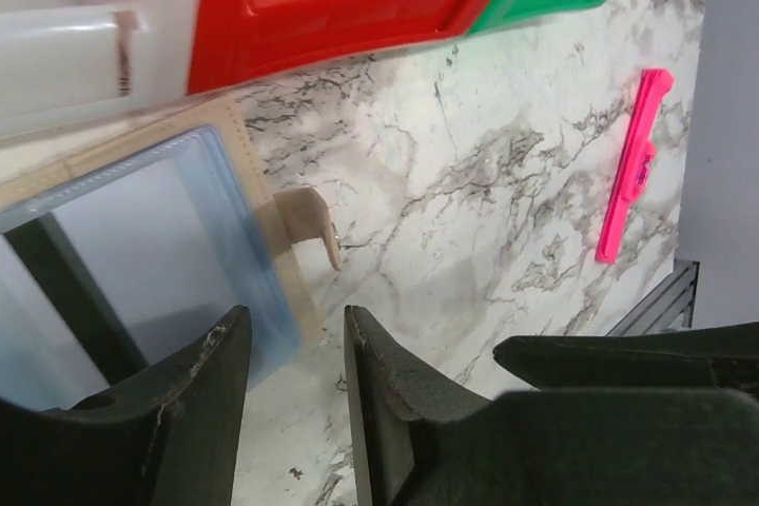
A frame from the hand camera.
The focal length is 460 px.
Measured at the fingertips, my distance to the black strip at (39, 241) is 80mm.
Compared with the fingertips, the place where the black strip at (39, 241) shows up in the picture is higher.
